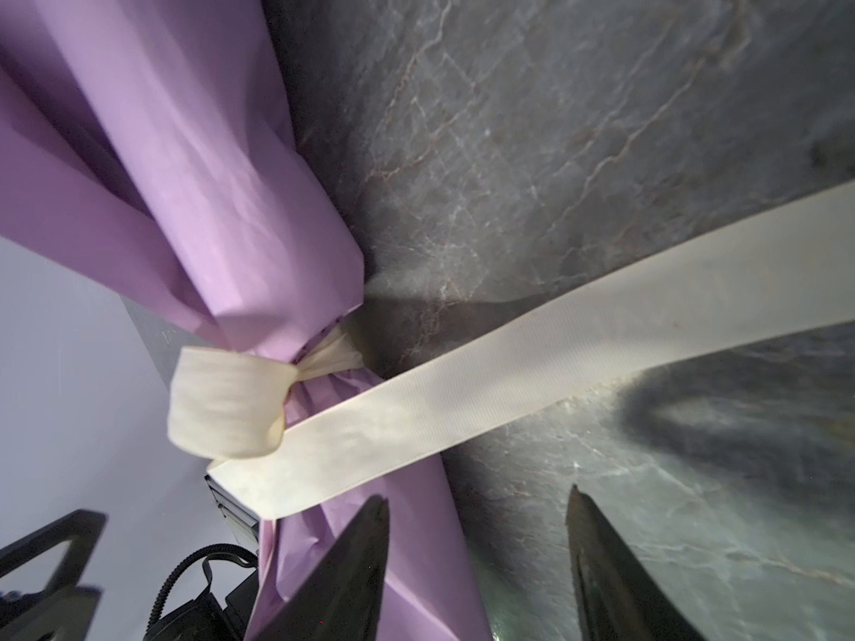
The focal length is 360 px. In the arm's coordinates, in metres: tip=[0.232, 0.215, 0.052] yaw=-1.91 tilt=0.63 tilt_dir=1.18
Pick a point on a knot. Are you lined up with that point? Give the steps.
Knot: at (228, 388)
Where the gripper would land, going straight down: (542, 422)
Error right in the picture ≈ -0.066 m
Error up in the picture ≈ 0.024 m
Picture right, in the arm's axes = (cos(yaw), sin(yaw)) = (cos(-1.91), sin(-1.91)) = (-0.333, -0.943)
Picture up, in the arm's axes = (-sin(yaw), cos(yaw)) = (0.943, -0.333)
Move = error right × picture right + error up × picture up = -0.066 × (-0.333, -0.943) + 0.024 × (0.943, -0.333) = (0.045, 0.054) m
Goal = tip + move = (0.232, 0.215) + (0.045, 0.054) = (0.277, 0.269) m
Length of the move = √(0.045² + 0.054²) = 0.070 m
Lined up (within 0.02 m)? 0.070 ≥ 0.02, so no
